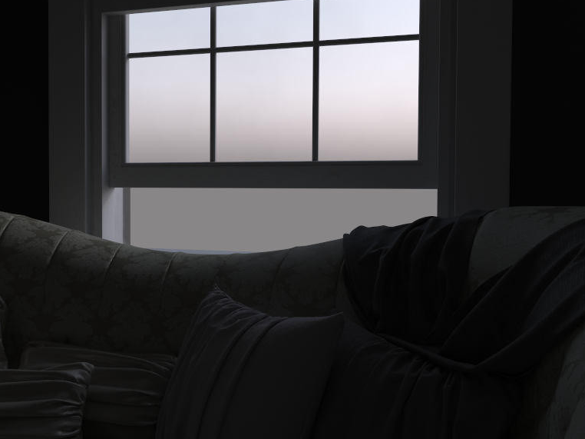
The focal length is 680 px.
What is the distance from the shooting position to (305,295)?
6.42 ft

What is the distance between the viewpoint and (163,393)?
1.95m

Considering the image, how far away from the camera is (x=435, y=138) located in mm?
2459

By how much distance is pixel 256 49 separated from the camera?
2.67 m

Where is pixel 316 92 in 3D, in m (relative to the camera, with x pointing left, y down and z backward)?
(-0.09, -0.48, -2.60)

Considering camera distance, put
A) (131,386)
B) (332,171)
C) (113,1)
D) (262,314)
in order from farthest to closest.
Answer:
(113,1), (332,171), (131,386), (262,314)

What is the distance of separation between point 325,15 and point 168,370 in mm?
1447

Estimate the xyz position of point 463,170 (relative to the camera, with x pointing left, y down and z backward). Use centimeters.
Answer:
(-59, -17, -235)

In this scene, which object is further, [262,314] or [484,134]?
[484,134]

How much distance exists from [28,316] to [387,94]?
148 centimetres

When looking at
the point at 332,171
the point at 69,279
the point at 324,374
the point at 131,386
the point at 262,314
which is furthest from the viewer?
the point at 332,171

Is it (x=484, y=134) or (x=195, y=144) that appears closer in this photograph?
(x=484, y=134)

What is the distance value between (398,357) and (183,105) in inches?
62.5

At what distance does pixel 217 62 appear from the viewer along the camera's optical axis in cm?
272

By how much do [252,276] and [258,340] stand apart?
0.44 metres

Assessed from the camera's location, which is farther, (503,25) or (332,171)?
(332,171)

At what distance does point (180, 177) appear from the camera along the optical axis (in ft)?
9.05

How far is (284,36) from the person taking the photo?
2638 mm

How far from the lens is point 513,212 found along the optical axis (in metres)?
1.73

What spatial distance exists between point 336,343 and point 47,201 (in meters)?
1.87

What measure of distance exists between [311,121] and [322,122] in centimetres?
5

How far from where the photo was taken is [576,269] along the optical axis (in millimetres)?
1324

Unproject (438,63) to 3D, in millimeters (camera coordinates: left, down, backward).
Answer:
(-523, -558, -2445)
